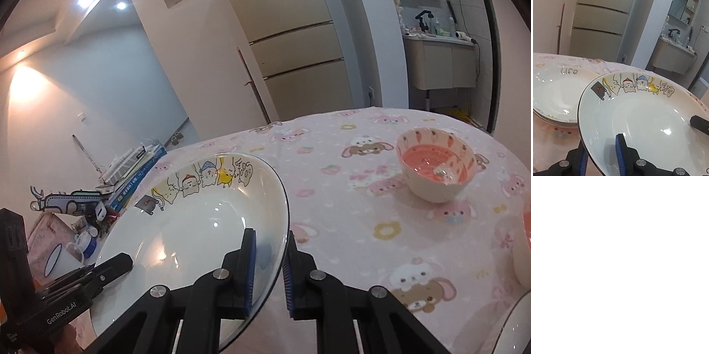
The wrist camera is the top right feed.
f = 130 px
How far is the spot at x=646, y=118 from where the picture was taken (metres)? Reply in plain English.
The depth of the spot at x=646, y=118 is 0.182 metres.
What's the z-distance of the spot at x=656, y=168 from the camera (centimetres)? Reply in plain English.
The spot at x=656, y=168 lies at roughly 7.0 centimetres from the camera.
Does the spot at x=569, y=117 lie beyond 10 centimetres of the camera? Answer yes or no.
Yes
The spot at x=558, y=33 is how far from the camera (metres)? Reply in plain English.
The distance from the camera to the spot at x=558, y=33 is 1.289 metres.
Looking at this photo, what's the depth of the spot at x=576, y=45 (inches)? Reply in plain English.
The camera sees the spot at x=576, y=45 at a depth of 47.8 inches.
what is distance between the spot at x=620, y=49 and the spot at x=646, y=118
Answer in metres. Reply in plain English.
A straight line from the spot at x=620, y=49 to the spot at x=646, y=118 would be 1.909 metres long.
